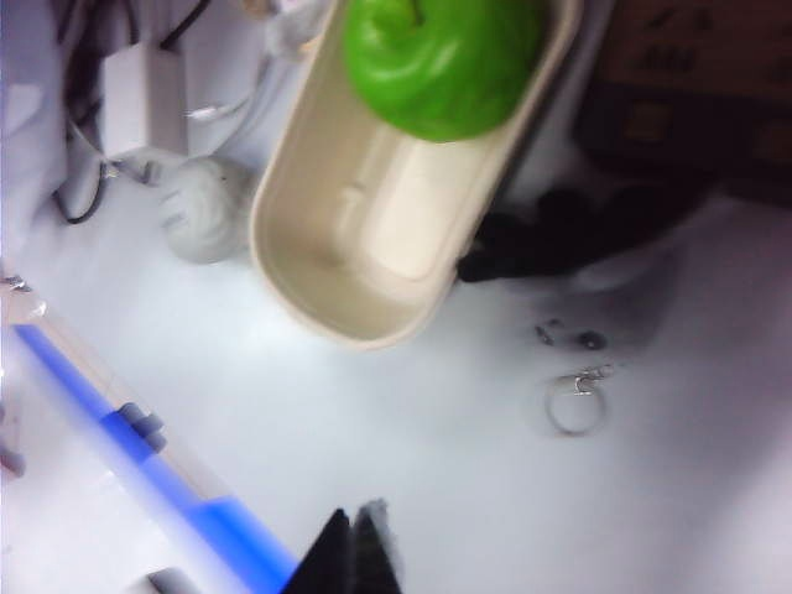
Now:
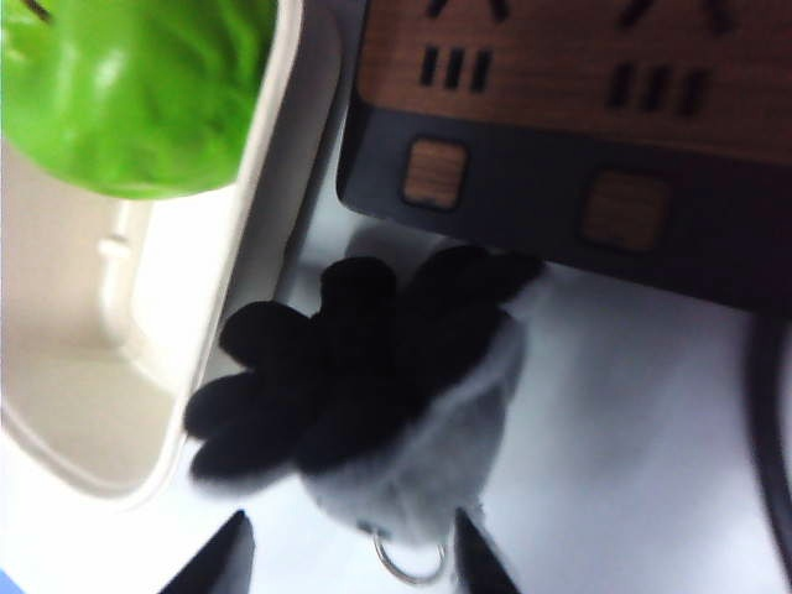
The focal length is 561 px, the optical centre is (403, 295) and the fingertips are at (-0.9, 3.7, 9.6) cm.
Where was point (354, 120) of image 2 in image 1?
[592, 92]
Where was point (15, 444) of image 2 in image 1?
[293, 308]
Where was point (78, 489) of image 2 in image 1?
[342, 334]
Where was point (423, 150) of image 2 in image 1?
[640, 108]
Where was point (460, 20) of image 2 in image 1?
[675, 30]
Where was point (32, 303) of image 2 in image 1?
[293, 222]
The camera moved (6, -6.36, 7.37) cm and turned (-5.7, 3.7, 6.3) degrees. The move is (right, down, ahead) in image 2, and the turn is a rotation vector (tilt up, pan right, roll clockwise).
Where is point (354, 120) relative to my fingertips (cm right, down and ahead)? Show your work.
Match in image 1: (592, 92)
Lens distortion: small
With the camera's turn undone = (592, 92) rotated by (5.7, -3.7, -6.3) degrees = (533, 12)
Parallax in x = 533 - 354 = 179 px
Pixels from centre = 533 - 403 = 130 px
Depth = (focal length * move right - pixels from centre * move ahead) / parallax = (561 * 6 - 130 * 7.37) / 179 = (3366 - 958.1) / 179 = 2407.9 / 179 = 13.5 cm
Right of the camera = (x - centre x) * depth / focal length = (354 - 403) * 13.5 / 561 = -1.2 cm
Down from the camera = (y - centre y) * depth / focal length = (120 - 295) * 13.5 / 561 = -4.2 cm
From the fingertips = (right, down, depth) - fingertips = (-1.2, -4.2, 13.5) - (-0.9, 3.7, 9.6) = (-0.3, -7.9, 3.9) cm
Would the fingertips close on that exact spot? no
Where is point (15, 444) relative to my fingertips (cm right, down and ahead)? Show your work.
Match in image 1: (293, 308)
Lens distortion: small
With the camera's turn undone = (293, 308) rotated by (5.7, -3.7, -6.3) degrees = (254, 266)
Parallax in x = 254 - 15 = 239 px
Pixels from centre = 254 - 403 = -149 px
Depth = (focal length * move right - pixels from centre * move ahead) / parallax = (561 * 6 - (-149) * 7.37) / 239 = (3366 - (-1098.13)) / 239 = 4464.13 / 239 = 18.7 cm
Right of the camera = (x - centre x) * depth / focal length = (15 - 403) * 18.7 / 561 = -12.9 cm
Down from the camera = (y - centre y) * depth / focal length = (444 - 295) * 18.7 / 561 = 5.0 cm
From the fingertips = (right, down, depth) - fingertips = (-12.9, 5.0, 18.7) - (-0.9, 3.7, 9.6) = (-12.0, 1.3, 9.1) cm
Would the fingertips close on that exact spot? no
